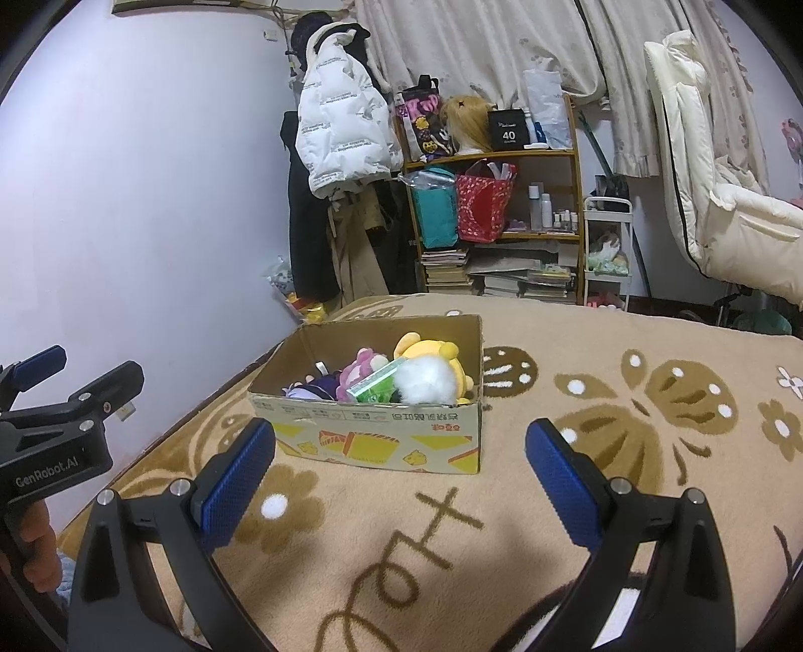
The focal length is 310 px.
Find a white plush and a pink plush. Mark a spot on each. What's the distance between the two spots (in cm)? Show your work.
White plush: pixel (425, 379), depth ~ 25.3 cm
Pink plush: pixel (366, 363), depth ~ 35.2 cm
Gap across the image ~ 5.9 cm
Depth gap = 35.2 - 25.3 = 9.9 cm
Straight-line distance = sqrt(gap across the image**2 + depth gap**2) = sqrt(5.9**2 + 9.9**2) = 11.5 cm
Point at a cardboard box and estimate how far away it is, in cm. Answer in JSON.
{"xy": [375, 435], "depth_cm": 28.8}
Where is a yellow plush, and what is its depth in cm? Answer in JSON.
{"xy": [411, 345], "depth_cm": 37.5}
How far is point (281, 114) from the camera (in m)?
1.206
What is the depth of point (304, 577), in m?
0.215
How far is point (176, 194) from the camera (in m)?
0.894
